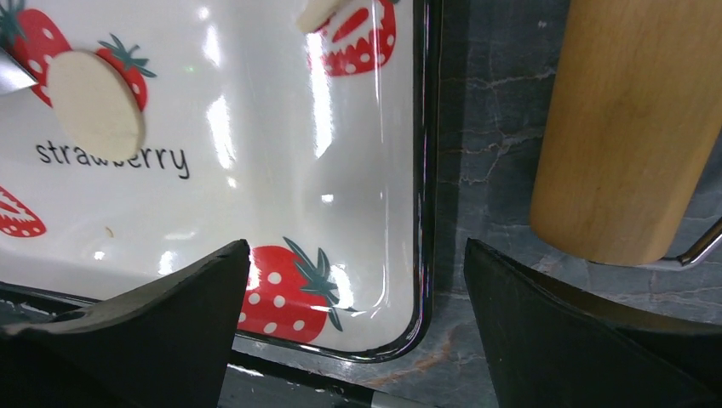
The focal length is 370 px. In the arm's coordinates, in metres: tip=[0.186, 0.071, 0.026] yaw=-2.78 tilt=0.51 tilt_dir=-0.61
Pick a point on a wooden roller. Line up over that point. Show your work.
Wooden roller: at (635, 122)
Spot straight below the gripper: (370, 223)
Gap right in the image ≈ 0.076 m
Gap up in the image ≈ 0.061 m
Image right, in the arm's axes = (cos(yaw), sin(yaw)) = (cos(-2.78), sin(-2.78)) = (-0.935, -0.354)
Image up, in the arm's axes = (-sin(yaw), cos(yaw)) = (0.354, -0.935)
Move = gap right × image right + gap up × image up = 0.076 × (-0.935, -0.354) + 0.061 × (0.354, -0.935) = (-0.049, -0.084) m
New position = tip + move = (0.186, 0.071) + (-0.049, -0.084) = (0.137, -0.013) m
Distance to move = √((-0.049)² + (-0.084)²) = 0.097 m
Already lined up (within 0.02 m)? 0.097 ≥ 0.02, so no
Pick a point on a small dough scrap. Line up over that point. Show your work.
Small dough scrap: at (96, 110)
Spot straight below the gripper: (370, 223)
Gap right in the image ≈ -0.142 m
Gap up in the image ≈ 0.044 m
Image right, in the arm's axes = (cos(yaw), sin(yaw)) = (cos(-2.78), sin(-2.78)) = (-0.935, -0.354)
Image up, in the arm's axes = (-sin(yaw), cos(yaw)) = (0.354, -0.935)
Move = gap right × image right + gap up × image up = -0.142 × (-0.935, -0.354) + 0.044 × (0.354, -0.935) = (0.148, 0.009) m
New position = tip + move = (0.186, 0.071) + (0.148, 0.009) = (0.334, 0.080) m
Distance to move = √(0.148² + 0.009²) = 0.148 m
Already lined up (within 0.02 m)? 0.148 ≥ 0.02, so no
